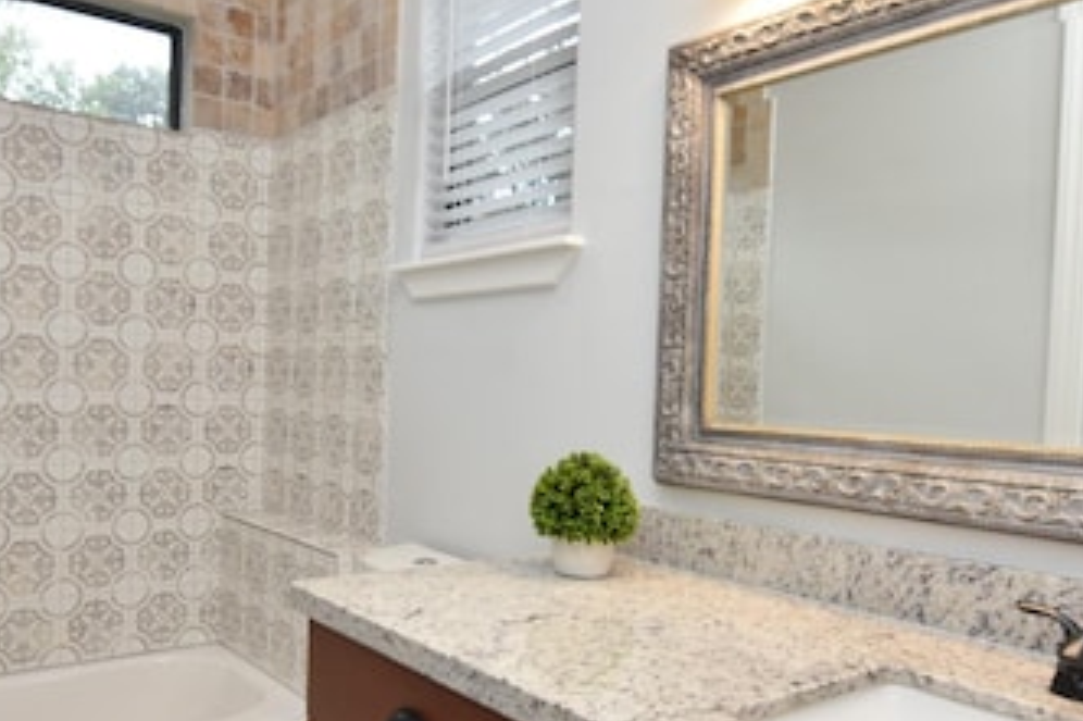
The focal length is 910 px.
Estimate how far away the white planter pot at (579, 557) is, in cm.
145.0
